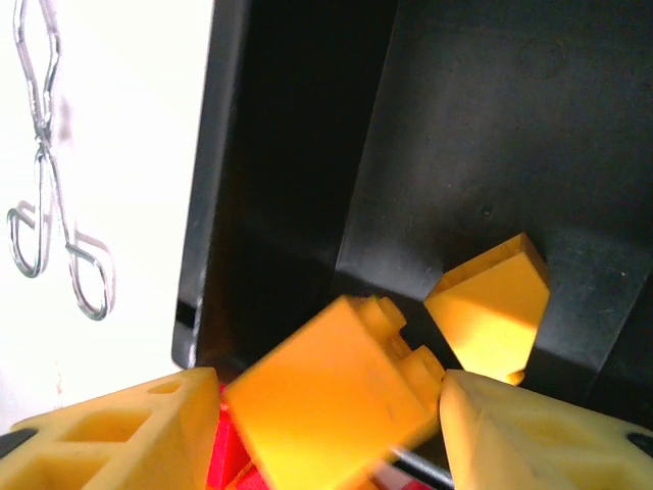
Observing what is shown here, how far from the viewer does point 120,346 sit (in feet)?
0.81

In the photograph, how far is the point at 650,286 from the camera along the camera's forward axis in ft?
0.38

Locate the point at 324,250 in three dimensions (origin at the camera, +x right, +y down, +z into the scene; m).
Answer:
(0.000, 0.002, 0.150)

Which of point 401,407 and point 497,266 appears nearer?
point 401,407

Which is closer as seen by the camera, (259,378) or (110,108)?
(259,378)

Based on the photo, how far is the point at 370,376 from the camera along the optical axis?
0.280ft

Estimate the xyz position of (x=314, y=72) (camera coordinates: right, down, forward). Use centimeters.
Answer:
(-0.3, -4.5, 10.5)

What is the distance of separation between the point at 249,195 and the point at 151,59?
13.4 cm

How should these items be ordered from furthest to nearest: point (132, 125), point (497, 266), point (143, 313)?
point (143, 313) → point (132, 125) → point (497, 266)

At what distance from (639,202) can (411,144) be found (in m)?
0.07

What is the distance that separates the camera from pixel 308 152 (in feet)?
0.38

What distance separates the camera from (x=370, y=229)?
0.15 metres

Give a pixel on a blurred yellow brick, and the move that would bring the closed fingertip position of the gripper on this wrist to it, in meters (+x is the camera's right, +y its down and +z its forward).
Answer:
(327,408), offset (-0.001, 0.002, -0.007)

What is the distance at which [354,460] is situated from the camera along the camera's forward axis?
84mm

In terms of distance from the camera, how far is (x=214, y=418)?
0.300 feet

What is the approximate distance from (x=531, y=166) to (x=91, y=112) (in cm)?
21.6

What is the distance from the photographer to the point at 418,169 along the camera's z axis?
0.14 m

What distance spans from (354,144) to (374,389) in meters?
0.09
